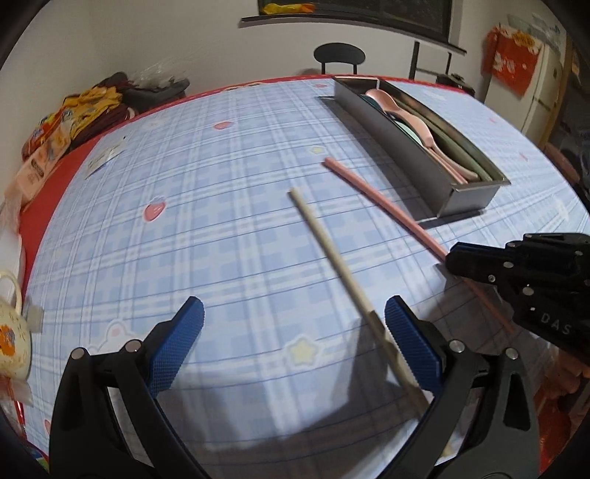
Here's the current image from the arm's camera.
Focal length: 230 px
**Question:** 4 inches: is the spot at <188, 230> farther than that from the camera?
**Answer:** Yes.

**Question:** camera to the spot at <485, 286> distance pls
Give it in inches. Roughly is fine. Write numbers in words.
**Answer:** Five inches.

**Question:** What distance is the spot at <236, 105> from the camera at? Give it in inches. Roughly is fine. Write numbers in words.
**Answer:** Thirteen inches.

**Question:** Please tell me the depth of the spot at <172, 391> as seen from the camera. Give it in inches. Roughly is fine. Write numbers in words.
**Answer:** Four inches.

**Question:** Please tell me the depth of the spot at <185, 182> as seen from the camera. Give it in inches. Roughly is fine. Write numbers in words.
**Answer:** Eight inches.

